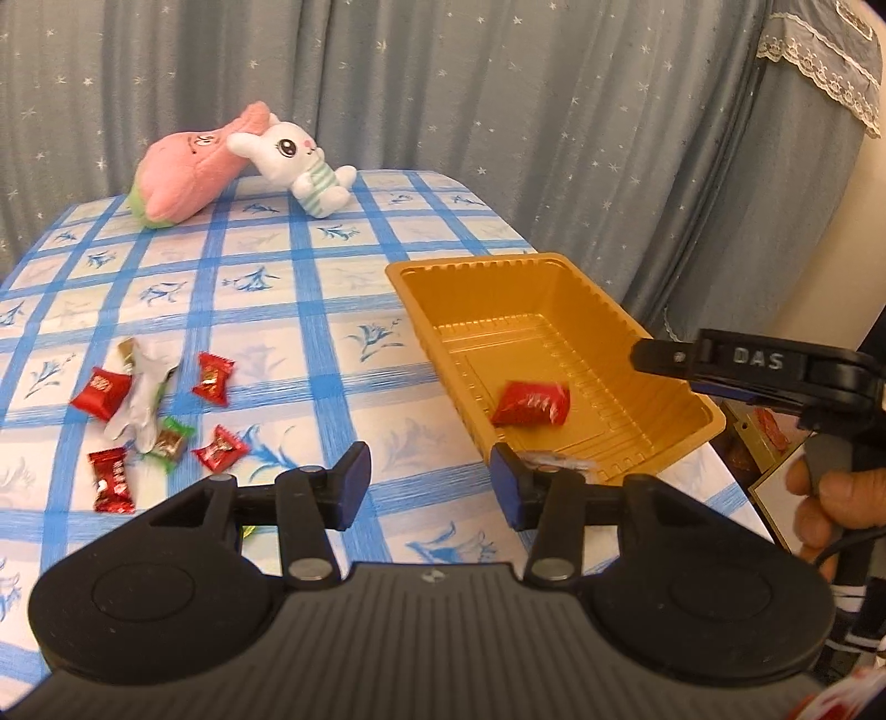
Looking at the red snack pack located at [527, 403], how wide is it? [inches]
Approx. 1.3in.
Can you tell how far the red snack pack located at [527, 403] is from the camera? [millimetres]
Approx. 319mm.
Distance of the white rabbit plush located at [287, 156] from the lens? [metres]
Approx. 0.471m.
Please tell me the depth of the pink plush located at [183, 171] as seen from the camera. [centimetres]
Approx. 43.8cm.
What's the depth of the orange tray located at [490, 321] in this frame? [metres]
Approx. 0.436m.
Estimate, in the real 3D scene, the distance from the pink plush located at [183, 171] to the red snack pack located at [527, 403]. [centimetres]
Approx. 50.4cm.
